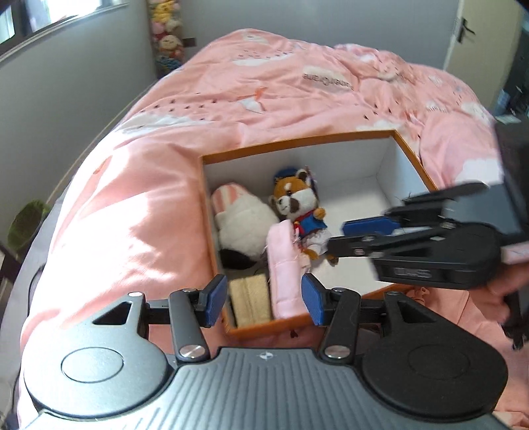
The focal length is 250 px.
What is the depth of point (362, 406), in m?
0.041
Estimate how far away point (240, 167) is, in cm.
33.2
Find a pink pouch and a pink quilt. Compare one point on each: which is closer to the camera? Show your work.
Pink pouch: at (287, 265), depth ≈ 25.0 cm
Pink quilt: at (281, 93), depth ≈ 60.7 cm
Depths: 25.0 < 60.7
Closer to the camera: pink pouch
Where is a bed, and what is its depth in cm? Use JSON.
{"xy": [99, 232], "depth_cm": 21.9}
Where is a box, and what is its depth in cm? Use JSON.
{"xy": [298, 142], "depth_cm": 32.1}
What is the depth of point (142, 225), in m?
0.237
